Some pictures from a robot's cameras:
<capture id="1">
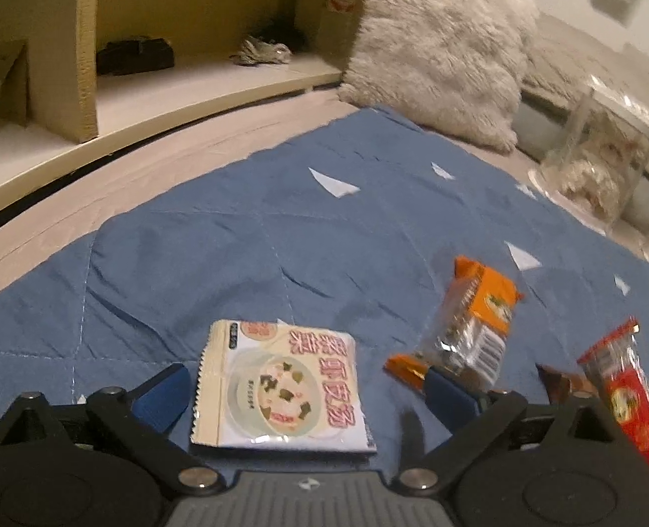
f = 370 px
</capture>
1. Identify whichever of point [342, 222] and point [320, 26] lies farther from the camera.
point [320, 26]
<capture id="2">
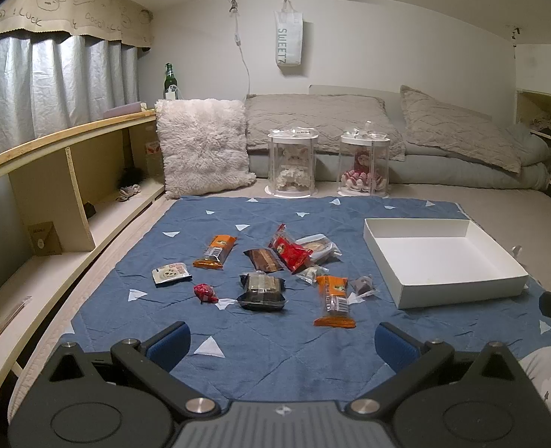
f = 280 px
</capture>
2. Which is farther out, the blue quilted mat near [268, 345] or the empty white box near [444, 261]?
empty white box
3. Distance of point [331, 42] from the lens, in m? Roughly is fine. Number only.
1.24
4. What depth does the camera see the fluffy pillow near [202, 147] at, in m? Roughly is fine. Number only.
0.93
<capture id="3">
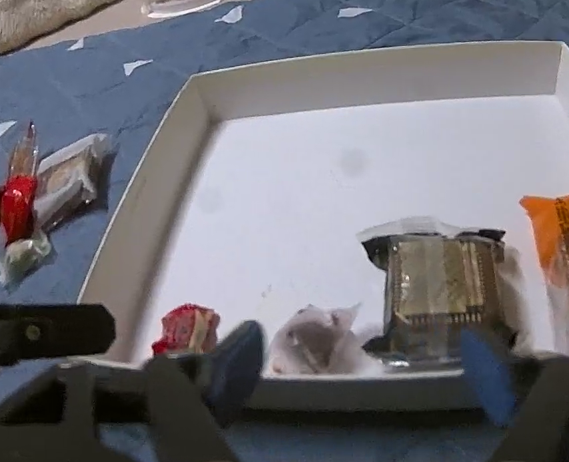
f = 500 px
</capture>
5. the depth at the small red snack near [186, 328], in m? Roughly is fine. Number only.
0.28
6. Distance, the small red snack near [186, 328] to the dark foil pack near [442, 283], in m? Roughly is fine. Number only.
0.14
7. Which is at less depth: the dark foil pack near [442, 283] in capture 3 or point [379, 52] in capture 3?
dark foil pack near [442, 283] in capture 3
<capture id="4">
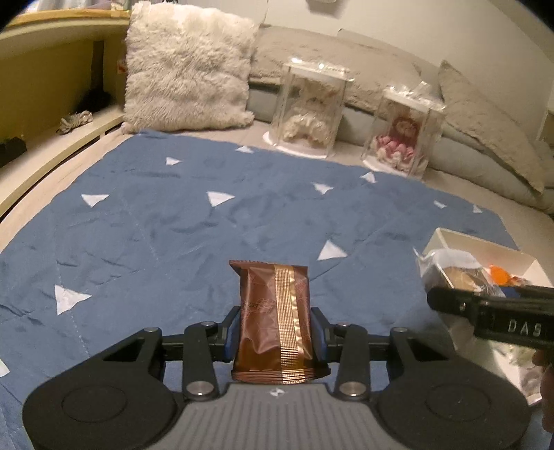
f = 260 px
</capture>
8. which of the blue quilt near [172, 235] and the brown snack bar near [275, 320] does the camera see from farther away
blue quilt
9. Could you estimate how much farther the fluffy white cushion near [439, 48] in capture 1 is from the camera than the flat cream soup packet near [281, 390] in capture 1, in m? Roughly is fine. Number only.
0.34
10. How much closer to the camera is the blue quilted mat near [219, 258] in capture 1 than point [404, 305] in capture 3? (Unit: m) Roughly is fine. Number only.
0.04
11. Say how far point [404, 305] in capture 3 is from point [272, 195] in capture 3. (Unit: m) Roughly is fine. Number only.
0.16
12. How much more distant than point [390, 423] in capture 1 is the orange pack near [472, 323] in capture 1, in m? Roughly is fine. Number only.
0.03
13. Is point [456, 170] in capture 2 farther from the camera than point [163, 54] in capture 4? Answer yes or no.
Yes.
